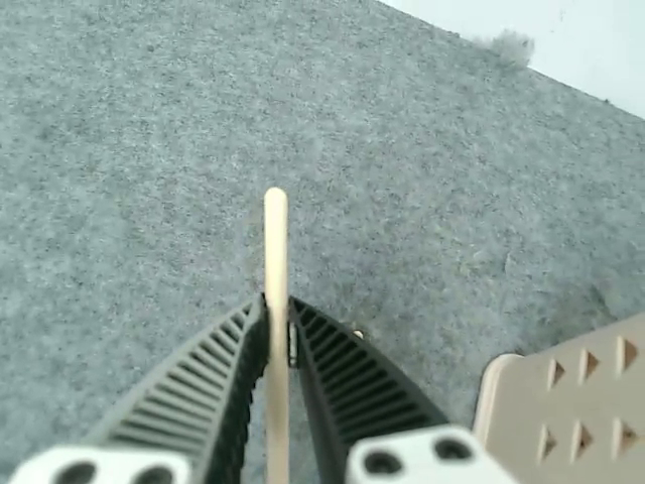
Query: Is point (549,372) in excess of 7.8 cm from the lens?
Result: yep
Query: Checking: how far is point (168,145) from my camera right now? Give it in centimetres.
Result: The depth is 23.5 cm.
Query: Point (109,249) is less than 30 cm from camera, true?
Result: yep
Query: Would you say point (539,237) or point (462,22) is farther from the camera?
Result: Point (462,22), I'd say.
